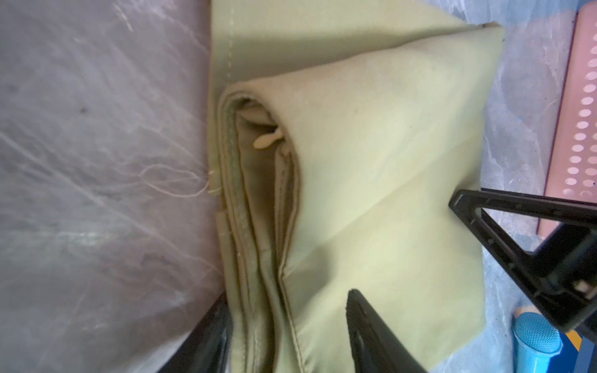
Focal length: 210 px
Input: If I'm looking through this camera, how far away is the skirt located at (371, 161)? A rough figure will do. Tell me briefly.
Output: Around 3 in.
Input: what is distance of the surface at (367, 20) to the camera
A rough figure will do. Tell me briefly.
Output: I'd estimate 4 in.
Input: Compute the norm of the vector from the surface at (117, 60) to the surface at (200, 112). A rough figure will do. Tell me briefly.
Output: It comes to 1 in.
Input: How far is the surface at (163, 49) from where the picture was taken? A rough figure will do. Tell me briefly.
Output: 3 in or so.
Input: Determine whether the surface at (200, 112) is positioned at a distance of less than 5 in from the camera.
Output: Yes.
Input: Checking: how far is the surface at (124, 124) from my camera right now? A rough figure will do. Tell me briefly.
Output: That's 3 in.
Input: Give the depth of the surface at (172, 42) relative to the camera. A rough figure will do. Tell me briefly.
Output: Somewhere near 3 in.
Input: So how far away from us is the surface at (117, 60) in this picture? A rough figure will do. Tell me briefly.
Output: It's roughly 3 in from the lens.
